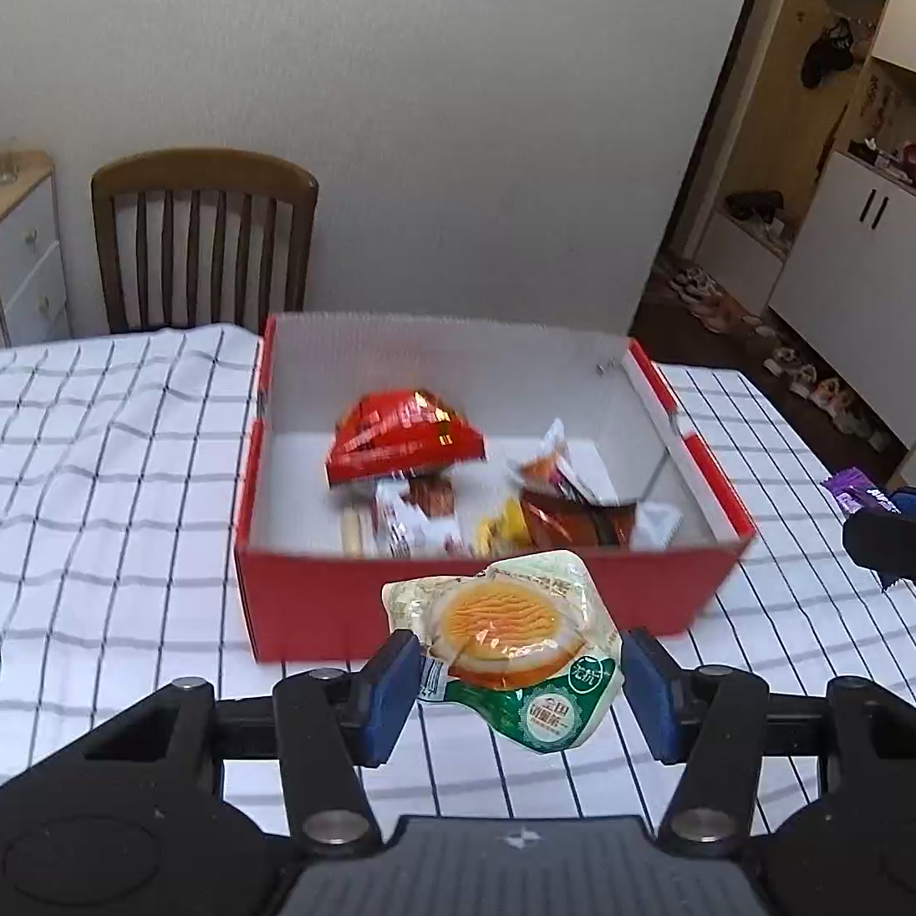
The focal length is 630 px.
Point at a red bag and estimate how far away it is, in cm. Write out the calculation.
Position in the image: (399, 431)
Edge pixels: (333, 443), (464, 422)
Size in pixels = √((464 − 333)² + (443 − 422)²) = 133 px
Physical size ≈ 8.6 cm
Distance from the camera = focal length × physical size ÷ size in pixels = 630 × 8.6 ÷ 133 = 40.7 cm
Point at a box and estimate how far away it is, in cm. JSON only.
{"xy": [311, 601], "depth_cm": 28.1}
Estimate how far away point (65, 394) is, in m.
0.421
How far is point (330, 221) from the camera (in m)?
1.058
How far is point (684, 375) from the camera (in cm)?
66.1
